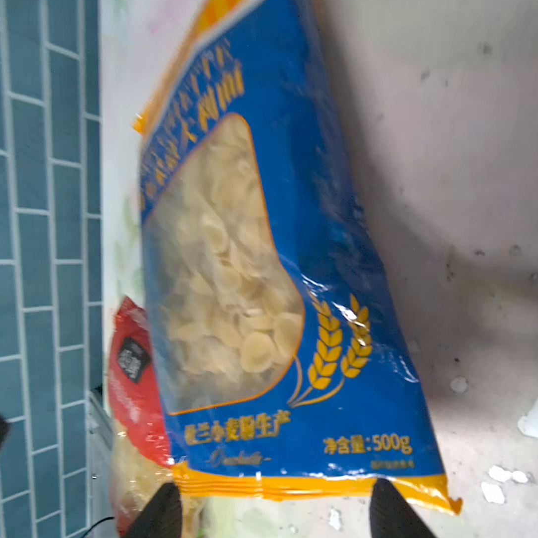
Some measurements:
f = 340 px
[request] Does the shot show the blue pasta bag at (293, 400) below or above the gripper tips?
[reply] above
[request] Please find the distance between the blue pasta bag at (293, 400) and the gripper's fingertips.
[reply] 48 mm
